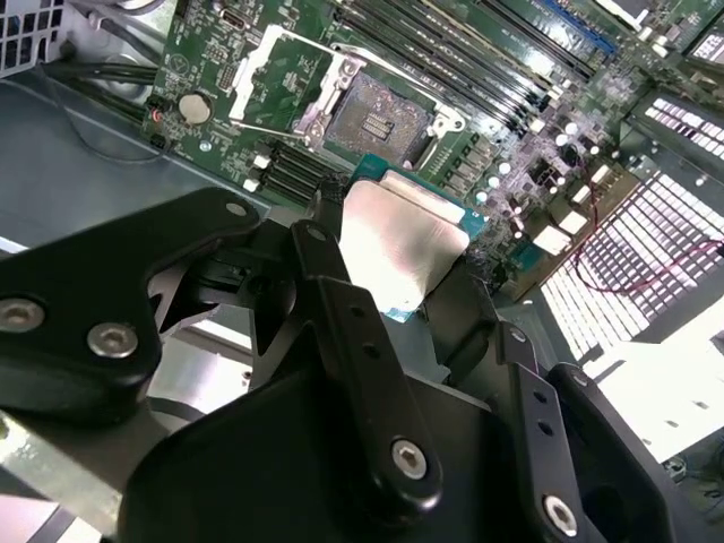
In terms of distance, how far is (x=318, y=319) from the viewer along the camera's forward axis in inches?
3.30

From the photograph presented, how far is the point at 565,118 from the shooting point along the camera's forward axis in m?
0.303

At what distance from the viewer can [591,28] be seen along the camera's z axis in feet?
0.878

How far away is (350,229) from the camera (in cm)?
14.4

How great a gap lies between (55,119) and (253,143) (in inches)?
4.93

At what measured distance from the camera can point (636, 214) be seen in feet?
0.940

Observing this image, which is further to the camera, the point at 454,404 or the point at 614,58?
the point at 614,58

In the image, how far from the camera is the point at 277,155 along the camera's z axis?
0.317 m

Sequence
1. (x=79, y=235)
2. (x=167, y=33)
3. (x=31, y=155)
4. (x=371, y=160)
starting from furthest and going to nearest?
(x=167, y=33)
(x=31, y=155)
(x=371, y=160)
(x=79, y=235)

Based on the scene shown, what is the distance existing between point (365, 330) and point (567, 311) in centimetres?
26.3

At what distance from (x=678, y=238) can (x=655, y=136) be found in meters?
0.075

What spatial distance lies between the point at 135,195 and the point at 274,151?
9.4 centimetres

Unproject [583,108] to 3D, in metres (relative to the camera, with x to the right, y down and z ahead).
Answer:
(0.150, -0.108, 0.299)

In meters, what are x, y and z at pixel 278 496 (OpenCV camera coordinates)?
(-0.010, 0.029, 0.057)

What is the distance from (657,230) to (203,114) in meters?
0.297

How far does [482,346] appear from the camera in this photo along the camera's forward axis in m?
0.120

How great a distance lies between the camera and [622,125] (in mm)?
304

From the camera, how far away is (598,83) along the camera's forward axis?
0.948ft

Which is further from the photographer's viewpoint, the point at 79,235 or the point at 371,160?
the point at 371,160

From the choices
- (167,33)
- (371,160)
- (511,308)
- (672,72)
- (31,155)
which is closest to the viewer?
(371,160)

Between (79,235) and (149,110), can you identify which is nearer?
(79,235)

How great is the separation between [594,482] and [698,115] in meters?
0.252

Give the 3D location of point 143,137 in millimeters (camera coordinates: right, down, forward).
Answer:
(-154, -94, 317)
